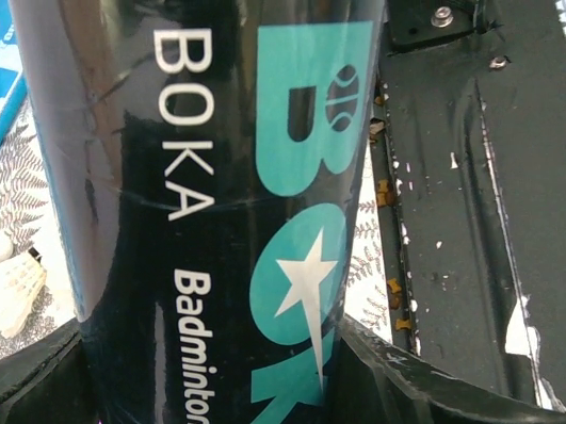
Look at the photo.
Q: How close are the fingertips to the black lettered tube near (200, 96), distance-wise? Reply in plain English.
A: Straight-line range from the fingertips to the black lettered tube near (200, 96): 0.095 meters.
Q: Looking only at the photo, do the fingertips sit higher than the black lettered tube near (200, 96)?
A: No.
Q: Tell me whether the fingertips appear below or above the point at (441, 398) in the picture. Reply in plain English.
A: In the picture, the fingertips are above the point at (441, 398).
